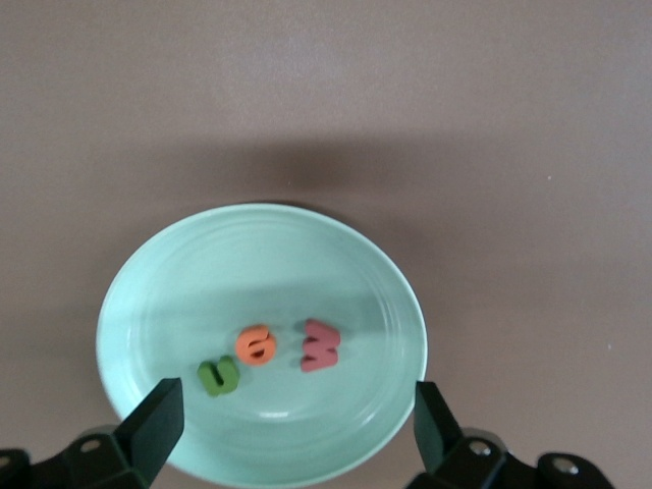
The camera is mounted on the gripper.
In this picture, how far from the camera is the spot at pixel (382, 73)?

The spot at pixel (382, 73) sits about 22 cm away.

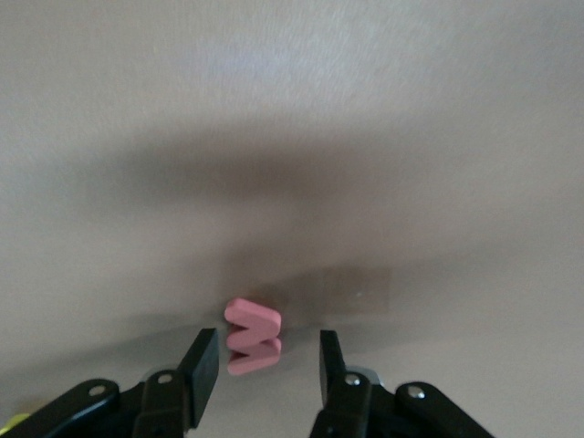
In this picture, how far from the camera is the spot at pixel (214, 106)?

The spot at pixel (214, 106) sits about 14 cm away.

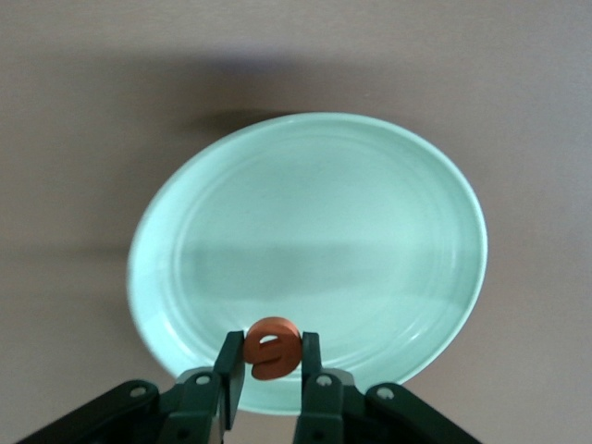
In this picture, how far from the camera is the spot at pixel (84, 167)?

The spot at pixel (84, 167) sits about 18 cm away.

